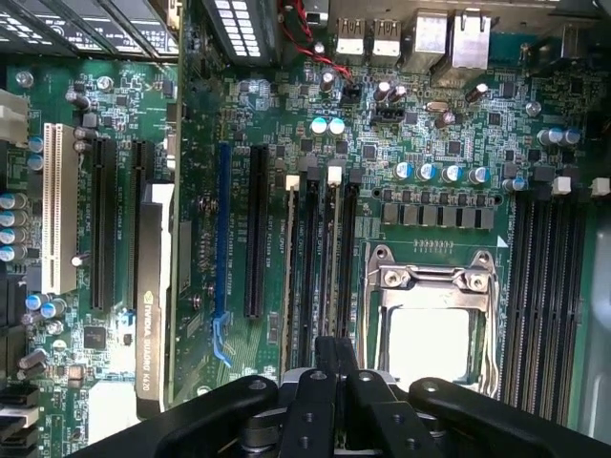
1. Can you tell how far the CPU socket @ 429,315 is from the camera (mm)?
200 millimeters
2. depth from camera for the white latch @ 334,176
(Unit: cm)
18.3 centimeters
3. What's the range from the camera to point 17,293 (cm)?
19.8 centimeters
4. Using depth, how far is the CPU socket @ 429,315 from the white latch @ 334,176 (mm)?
90 millimeters
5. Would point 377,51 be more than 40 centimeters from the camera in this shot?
no
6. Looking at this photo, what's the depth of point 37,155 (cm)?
19.2 centimeters
